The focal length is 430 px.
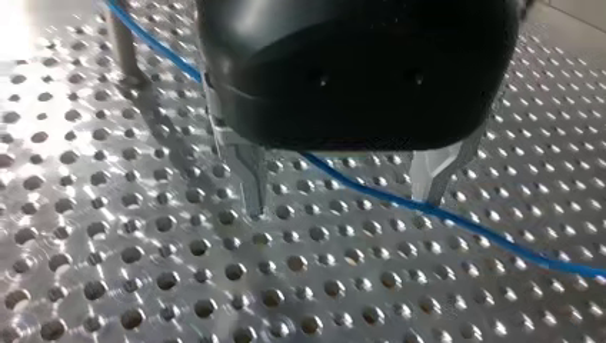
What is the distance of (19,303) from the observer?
171 mm

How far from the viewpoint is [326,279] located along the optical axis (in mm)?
200

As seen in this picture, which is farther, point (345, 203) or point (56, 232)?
point (345, 203)

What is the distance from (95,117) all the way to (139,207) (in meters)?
0.06

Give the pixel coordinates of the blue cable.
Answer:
(458, 220)

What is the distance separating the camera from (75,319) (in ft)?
0.56

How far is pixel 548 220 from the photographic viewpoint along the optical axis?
24.5cm

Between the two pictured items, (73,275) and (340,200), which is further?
(340,200)

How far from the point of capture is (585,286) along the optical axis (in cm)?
22.2

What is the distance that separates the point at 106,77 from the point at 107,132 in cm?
4.2

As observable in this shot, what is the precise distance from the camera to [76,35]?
26.7 centimetres

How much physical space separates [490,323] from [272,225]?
0.11m

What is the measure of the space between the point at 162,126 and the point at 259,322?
0.12 m

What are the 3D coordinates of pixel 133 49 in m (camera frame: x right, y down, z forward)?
(-0.094, -0.073, 0.236)

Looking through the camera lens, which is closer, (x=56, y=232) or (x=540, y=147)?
(x=56, y=232)

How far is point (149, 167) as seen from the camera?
21.9cm

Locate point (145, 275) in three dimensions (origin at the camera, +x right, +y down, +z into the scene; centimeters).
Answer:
(-7.0, 3.9, 18.7)

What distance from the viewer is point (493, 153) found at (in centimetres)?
26.9
